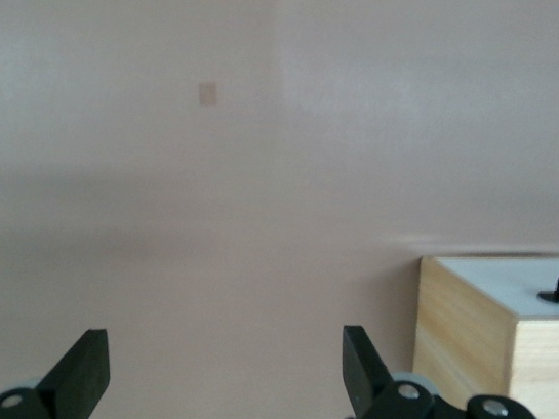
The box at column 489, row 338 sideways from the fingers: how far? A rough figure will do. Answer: Right: 0.26 m.
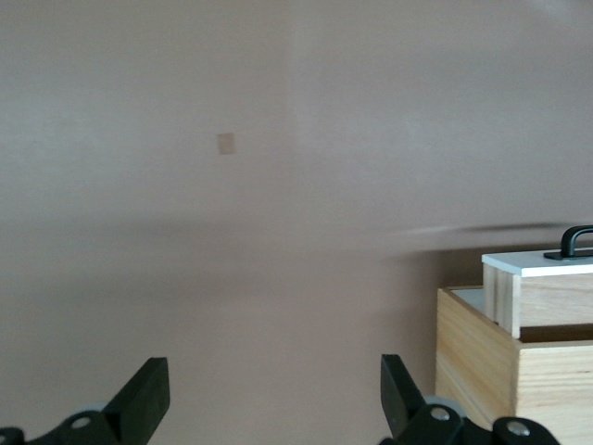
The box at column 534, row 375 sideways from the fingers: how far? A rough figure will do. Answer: Right: 0.24 m.
